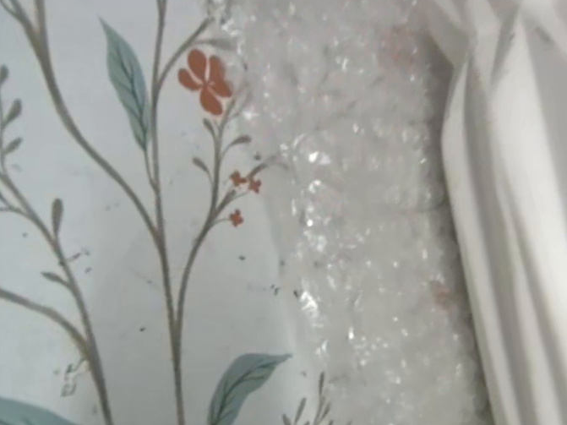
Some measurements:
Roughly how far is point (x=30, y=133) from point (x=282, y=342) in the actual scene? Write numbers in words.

three inches

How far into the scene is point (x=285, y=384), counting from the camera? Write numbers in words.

six inches

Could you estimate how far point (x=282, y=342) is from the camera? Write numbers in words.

six inches

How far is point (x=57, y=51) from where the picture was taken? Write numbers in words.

six inches

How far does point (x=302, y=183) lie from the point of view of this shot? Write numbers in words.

seven inches

